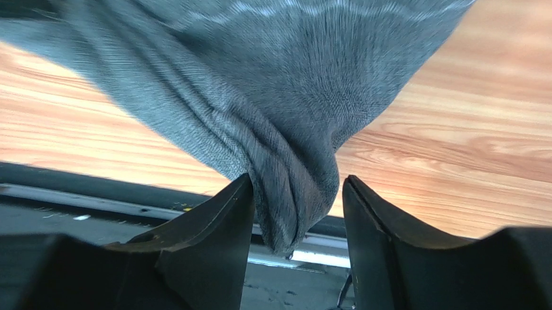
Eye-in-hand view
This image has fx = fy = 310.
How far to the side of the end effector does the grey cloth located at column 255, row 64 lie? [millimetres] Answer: 22 millimeters to the left.
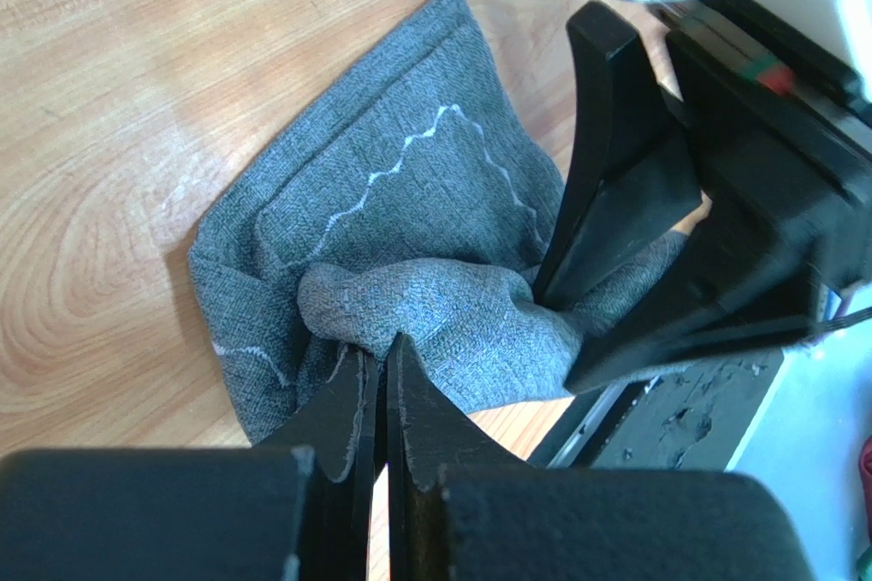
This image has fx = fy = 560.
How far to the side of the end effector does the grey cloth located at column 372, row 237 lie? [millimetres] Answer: 4 millimeters to the left.
